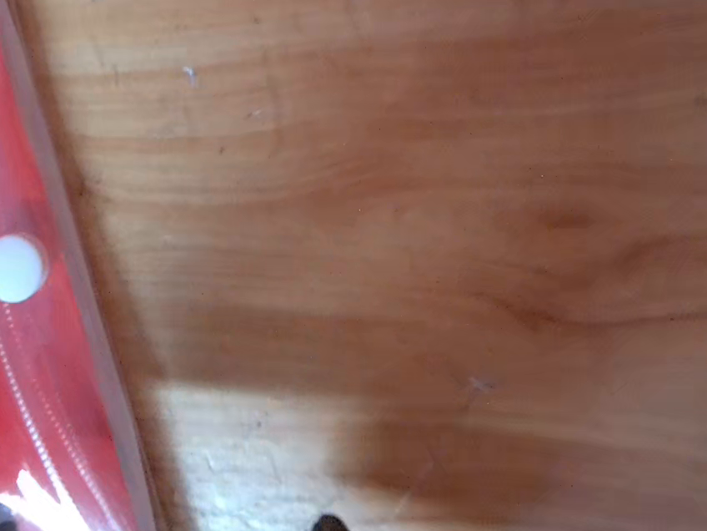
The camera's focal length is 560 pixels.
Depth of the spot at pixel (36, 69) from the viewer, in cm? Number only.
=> 10.1
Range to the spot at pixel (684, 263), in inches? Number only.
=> 4.1
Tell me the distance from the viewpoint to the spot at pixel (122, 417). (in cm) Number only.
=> 11.1
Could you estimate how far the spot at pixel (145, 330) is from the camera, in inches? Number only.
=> 4.3
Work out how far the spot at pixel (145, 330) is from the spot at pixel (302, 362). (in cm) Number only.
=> 3.2
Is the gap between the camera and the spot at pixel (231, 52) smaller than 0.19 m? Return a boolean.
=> true
